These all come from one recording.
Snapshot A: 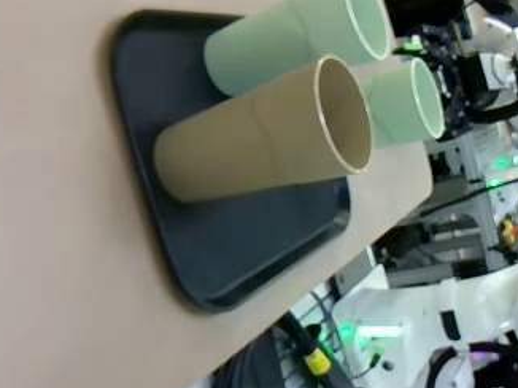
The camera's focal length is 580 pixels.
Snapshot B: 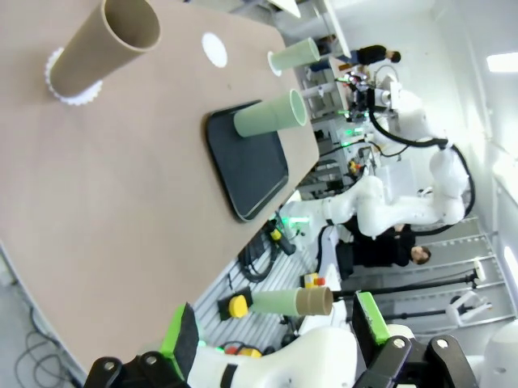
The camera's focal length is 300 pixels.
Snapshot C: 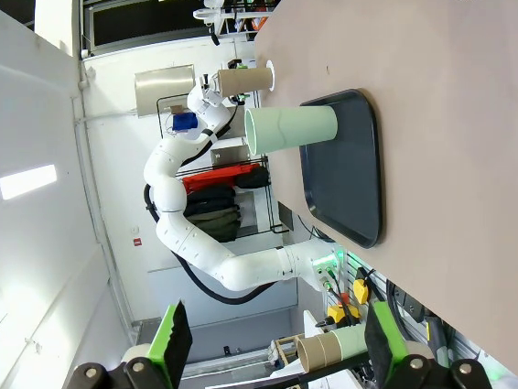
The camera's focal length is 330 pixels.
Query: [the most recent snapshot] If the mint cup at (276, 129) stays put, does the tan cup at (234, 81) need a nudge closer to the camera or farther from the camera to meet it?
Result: Closer.
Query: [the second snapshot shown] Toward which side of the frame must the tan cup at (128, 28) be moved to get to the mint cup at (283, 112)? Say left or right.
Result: Right.
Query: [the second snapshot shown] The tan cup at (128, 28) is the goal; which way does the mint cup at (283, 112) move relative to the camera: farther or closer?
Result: Closer.
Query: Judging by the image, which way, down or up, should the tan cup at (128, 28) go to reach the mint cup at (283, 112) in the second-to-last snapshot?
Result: Down.
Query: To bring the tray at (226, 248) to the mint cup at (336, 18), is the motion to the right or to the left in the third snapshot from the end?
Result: Right.
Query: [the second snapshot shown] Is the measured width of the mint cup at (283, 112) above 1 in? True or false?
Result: True.
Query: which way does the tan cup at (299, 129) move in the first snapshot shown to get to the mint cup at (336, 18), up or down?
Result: Up.
